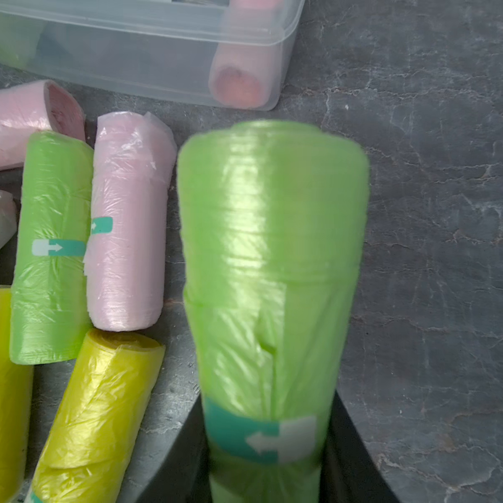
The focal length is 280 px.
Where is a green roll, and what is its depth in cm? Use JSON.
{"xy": [51, 323], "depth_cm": 17.9}
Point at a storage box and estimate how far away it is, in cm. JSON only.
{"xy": [146, 30], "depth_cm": 15.8}
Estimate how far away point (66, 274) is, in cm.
18.6
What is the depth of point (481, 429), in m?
0.199
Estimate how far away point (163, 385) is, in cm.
21.4
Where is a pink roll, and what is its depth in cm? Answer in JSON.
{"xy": [135, 145], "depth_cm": 19.1}
